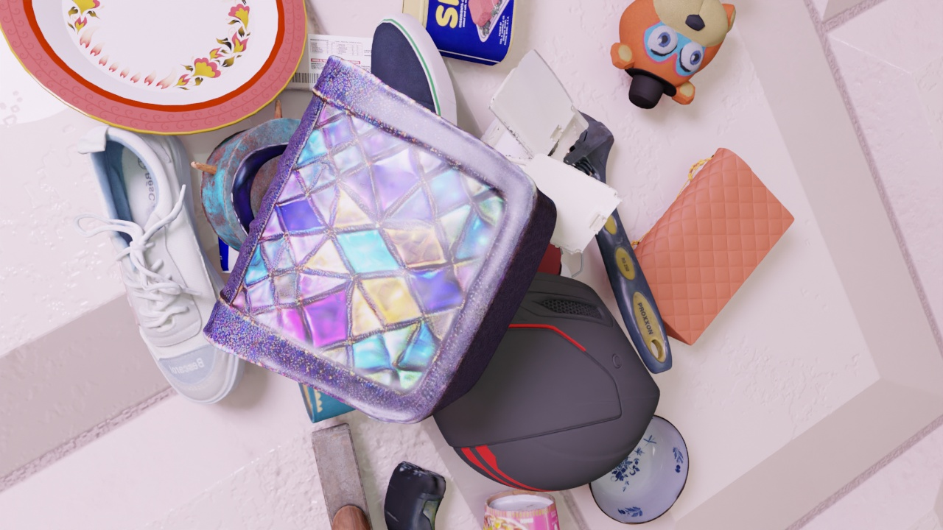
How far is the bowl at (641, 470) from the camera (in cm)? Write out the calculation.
Opposite edges: (680, 433), (605, 514)
Physical size ≈ 11.5 cm
Apparent size = √((680 - 605)² + (514 - 433)²) = 110 px
Focal length ≈ 680 px
Depth = focal length × physical size / apparent size = 680 × 11.5 / 110 = 71.1 cm
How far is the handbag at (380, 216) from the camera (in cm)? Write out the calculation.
Opposite edges: (452, 123), (322, 391)
Physical size ≈ 20.9 cm
Apparent size = √((452 - 322)² + (391 - 123)²) = 298 px
Depth = focal length × physical size / apparent size = 680 × 20.9 / 298 = 47.7 cm
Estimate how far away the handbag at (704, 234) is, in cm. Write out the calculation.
Opposite edges: (776, 197), (667, 333)
Physical size ≈ 18.0 cm
Apparent size = √((776 - 667)² + (333 - 197)²) = 174 px
Depth = focal length × physical size / apparent size = 680 × 18.0 / 174 = 70.3 cm
